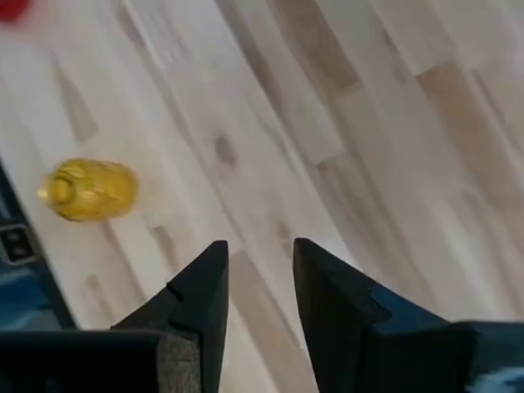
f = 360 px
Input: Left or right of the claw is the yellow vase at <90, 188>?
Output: My answer: left.
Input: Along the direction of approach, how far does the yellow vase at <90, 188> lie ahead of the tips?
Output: Something like 21.0cm.
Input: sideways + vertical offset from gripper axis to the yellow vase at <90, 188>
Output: The gripper should go 13.5cm left and 5.5cm down.
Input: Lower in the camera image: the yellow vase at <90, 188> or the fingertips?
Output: The fingertips are lower in the camera image.
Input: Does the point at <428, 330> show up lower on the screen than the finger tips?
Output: Yes.
